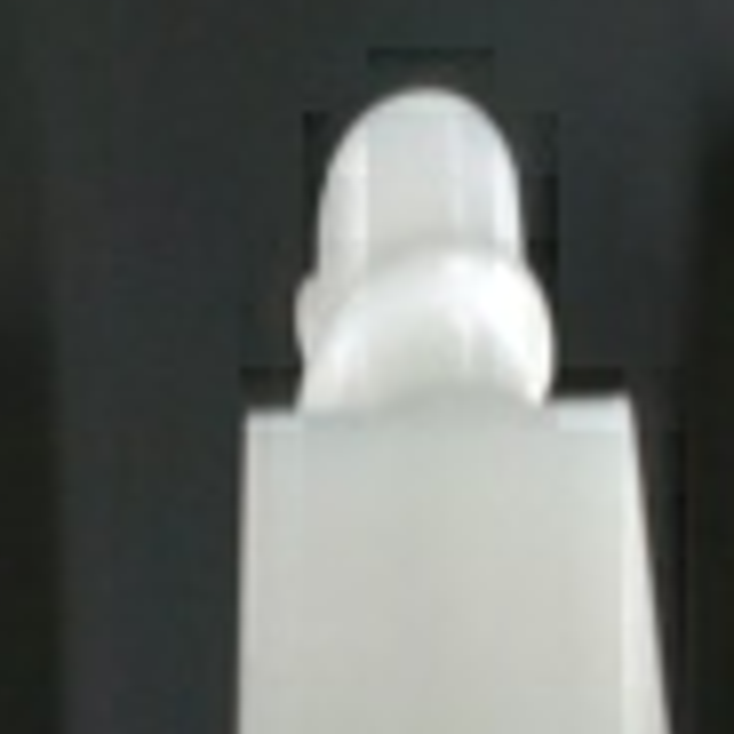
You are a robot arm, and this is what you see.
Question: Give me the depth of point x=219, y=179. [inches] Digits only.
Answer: 9.8

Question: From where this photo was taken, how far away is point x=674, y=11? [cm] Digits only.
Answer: 23.9

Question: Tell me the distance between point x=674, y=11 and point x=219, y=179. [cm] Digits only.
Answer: 8.9

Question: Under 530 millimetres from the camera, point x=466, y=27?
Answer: Yes

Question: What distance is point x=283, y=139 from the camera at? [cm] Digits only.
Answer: 24.6

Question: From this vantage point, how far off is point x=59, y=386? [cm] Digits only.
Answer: 25.2

